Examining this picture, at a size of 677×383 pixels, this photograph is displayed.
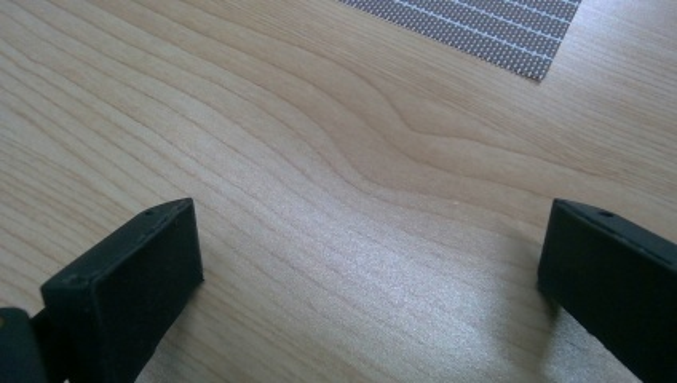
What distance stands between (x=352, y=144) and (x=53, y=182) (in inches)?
3.77

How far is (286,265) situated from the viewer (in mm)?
97

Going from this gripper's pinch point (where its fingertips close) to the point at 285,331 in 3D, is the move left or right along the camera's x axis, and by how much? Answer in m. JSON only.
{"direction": "left", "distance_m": 0.022}

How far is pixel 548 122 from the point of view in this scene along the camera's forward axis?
0.390 ft

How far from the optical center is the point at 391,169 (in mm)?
111

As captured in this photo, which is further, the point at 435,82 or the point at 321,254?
the point at 435,82

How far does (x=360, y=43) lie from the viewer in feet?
0.446

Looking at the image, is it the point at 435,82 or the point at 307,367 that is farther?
the point at 435,82

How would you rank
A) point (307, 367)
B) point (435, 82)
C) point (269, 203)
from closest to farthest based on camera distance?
point (307, 367), point (269, 203), point (435, 82)

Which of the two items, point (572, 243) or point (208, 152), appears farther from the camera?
point (208, 152)

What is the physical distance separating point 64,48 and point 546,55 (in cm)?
18.8

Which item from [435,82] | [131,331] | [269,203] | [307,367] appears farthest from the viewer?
[435,82]

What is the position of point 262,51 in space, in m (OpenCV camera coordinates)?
(-0.029, -0.054, 0.134)

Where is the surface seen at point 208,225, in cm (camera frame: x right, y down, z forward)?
(-3.8, 1.0, 10.2)

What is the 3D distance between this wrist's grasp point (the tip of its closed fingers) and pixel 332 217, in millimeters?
14

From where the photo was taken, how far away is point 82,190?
0.108 m

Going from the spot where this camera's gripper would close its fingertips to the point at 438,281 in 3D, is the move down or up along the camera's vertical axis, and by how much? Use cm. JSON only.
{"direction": "down", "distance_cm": 1.8}

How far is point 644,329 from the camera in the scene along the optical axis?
0.060 meters

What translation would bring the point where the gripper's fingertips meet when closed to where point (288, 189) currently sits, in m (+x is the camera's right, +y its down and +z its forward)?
(-0.024, -0.007, -0.005)

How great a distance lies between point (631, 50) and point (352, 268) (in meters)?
0.139

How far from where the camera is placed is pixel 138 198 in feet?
0.349

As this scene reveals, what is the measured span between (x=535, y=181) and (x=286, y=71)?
94mm

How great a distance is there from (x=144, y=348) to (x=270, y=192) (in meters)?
0.054

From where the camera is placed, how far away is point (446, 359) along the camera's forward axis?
0.086 metres

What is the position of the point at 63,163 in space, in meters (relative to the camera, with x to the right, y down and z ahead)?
(-0.089, -0.009, 0.112)

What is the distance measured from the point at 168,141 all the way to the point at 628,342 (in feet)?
0.426

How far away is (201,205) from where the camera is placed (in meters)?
0.105
